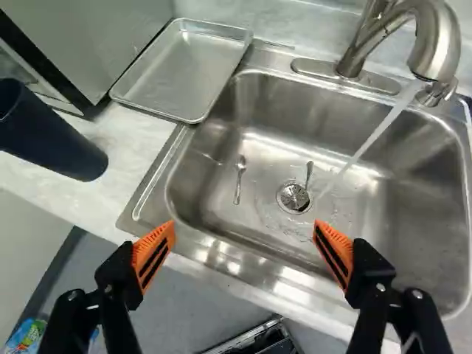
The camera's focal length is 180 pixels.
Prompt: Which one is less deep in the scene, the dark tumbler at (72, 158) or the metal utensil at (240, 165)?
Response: The dark tumbler.

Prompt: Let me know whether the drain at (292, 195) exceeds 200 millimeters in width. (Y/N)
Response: N.

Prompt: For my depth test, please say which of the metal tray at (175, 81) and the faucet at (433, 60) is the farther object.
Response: The metal tray.

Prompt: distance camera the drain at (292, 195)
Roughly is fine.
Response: Approx. 544 millimeters.

